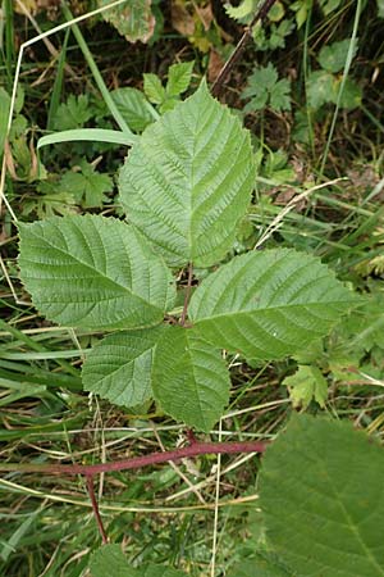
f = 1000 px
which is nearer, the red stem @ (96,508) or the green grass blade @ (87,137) The red stem.
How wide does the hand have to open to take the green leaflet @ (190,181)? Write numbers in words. Fifty-eight millimetres.
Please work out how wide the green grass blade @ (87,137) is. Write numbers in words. Six millimetres.
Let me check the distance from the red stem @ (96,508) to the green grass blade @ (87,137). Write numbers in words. Two hundred twenty millimetres.
